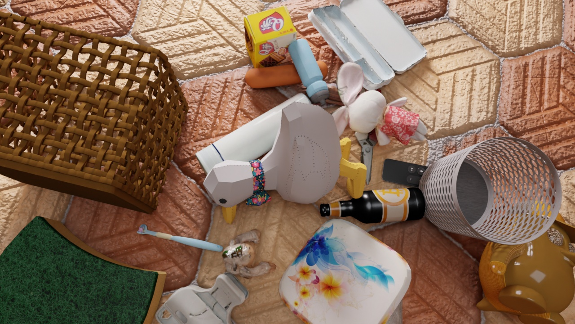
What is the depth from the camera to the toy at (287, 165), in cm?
69.5
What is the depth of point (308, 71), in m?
0.745
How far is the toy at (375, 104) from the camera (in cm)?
75.9
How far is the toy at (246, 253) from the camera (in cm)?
69.1
